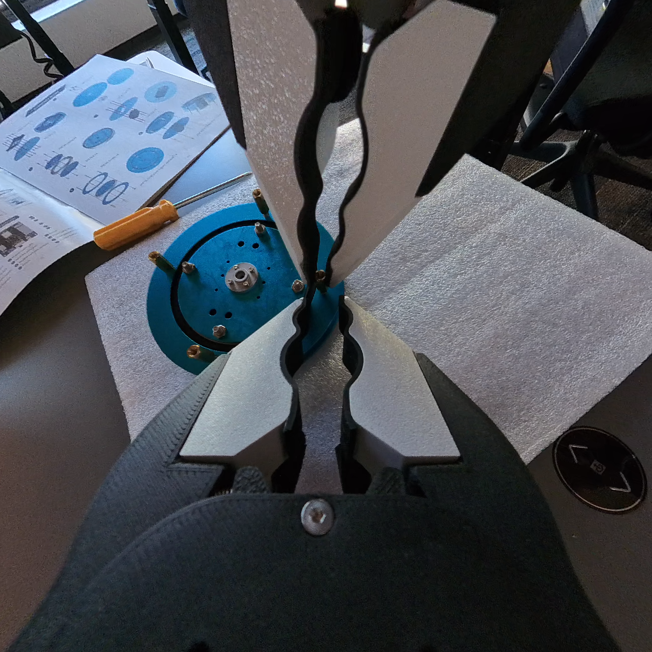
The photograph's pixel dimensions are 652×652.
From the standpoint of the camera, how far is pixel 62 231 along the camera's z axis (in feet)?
0.79

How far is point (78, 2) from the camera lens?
1899 mm

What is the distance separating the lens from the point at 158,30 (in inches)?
87.71

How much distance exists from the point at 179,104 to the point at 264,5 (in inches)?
13.53

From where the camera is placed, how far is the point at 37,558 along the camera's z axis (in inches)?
5.65

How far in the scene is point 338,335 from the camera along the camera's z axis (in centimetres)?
16.6

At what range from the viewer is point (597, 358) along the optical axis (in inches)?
5.49

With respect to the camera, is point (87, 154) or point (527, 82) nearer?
point (527, 82)

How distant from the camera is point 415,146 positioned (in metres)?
0.08

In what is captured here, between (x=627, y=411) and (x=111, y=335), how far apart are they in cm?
30.5

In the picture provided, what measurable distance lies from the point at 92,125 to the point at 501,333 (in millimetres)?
471

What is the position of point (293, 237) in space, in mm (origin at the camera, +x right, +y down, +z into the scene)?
(-13, -37, 113)

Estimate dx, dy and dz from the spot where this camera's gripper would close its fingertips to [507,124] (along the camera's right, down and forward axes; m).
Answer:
(0.310, -0.330, 0.315)

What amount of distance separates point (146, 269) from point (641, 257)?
328 mm

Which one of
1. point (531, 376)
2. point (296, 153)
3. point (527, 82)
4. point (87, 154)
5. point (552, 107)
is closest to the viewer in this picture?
point (527, 82)

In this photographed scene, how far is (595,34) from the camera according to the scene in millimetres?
485

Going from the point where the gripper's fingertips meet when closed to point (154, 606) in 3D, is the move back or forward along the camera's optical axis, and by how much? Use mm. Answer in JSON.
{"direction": "back", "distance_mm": 112}

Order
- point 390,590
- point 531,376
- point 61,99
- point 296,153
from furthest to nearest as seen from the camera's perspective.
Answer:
point 61,99 → point 531,376 → point 296,153 → point 390,590

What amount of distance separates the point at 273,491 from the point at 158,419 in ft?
0.29

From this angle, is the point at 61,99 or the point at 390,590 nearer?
the point at 390,590

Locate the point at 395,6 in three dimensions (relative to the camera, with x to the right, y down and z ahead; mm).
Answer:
(20, -90, 77)

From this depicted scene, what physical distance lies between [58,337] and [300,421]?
0.23 meters

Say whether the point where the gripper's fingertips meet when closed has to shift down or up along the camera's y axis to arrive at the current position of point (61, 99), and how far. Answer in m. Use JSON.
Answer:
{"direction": "up", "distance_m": 0.275}

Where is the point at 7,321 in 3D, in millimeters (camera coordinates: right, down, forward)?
(-254, -3, 218)

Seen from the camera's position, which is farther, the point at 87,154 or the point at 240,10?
the point at 87,154

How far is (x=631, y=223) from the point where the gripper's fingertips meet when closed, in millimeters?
1361

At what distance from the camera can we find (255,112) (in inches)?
3.33
